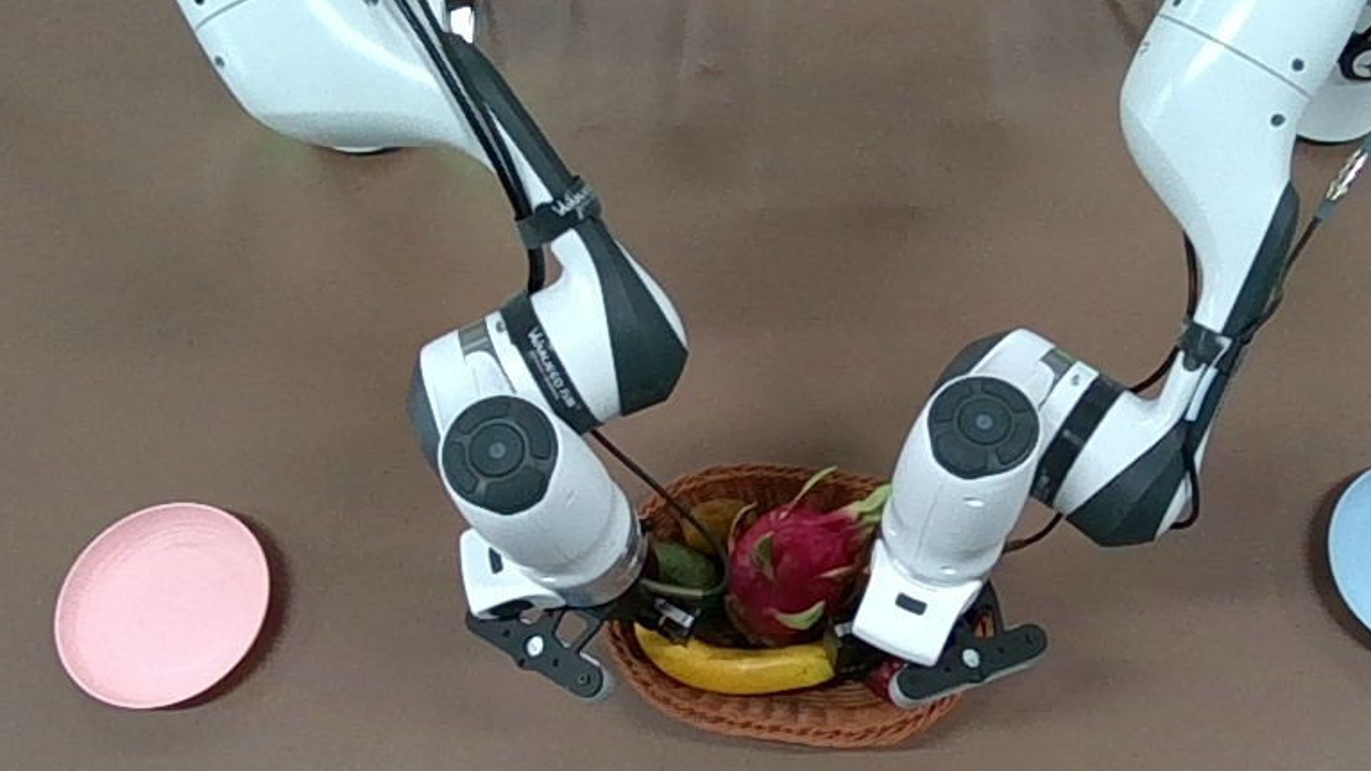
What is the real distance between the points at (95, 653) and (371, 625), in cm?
25.3
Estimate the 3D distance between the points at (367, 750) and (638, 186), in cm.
64.0
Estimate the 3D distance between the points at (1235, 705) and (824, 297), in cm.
56.7
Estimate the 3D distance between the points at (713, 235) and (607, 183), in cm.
13.6
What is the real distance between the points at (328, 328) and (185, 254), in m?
0.186
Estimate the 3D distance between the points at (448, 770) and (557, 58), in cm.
79.5
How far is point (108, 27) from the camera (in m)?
1.361
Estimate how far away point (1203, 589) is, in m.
1.103
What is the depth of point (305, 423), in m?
1.183
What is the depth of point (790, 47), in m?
1.327
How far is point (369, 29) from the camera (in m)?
0.657
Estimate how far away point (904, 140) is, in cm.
128.1
